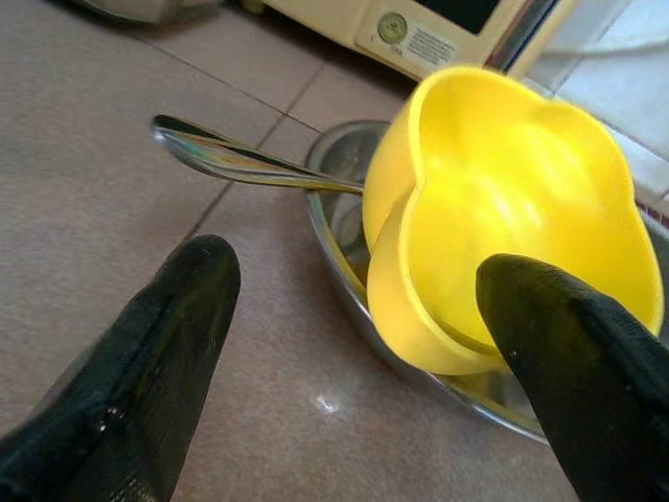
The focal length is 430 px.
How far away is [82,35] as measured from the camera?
201mm

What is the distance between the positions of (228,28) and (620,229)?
25.4 cm

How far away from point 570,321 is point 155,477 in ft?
0.23

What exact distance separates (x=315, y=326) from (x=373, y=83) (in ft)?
0.78

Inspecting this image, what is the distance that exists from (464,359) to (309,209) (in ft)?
0.23

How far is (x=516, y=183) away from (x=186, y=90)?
0.534 feet

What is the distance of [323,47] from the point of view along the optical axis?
324 millimetres

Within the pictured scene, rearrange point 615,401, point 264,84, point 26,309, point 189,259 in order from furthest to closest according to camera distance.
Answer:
1. point 264,84
2. point 26,309
3. point 189,259
4. point 615,401

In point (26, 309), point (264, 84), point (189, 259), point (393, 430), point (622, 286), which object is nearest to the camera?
point (189, 259)

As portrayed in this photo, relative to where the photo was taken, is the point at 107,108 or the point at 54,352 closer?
the point at 54,352

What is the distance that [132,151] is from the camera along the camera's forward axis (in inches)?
6.42

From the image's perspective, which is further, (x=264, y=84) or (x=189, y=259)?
(x=264, y=84)

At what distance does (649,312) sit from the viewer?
0.14 meters

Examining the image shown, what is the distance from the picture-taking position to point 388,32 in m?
0.28

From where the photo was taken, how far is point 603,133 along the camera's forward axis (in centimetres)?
16.4

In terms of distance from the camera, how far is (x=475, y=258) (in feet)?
0.55

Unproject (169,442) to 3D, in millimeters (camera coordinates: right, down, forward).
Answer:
(-27, 31, 66)

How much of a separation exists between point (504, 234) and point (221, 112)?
0.15 meters

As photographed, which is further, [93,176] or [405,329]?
[93,176]

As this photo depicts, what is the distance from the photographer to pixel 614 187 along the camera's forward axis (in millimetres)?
165

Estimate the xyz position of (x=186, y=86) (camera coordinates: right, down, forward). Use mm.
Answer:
(-76, -82, 211)

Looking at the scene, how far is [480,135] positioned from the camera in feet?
0.57

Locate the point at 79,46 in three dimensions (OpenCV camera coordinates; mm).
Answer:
(-120, -94, 194)
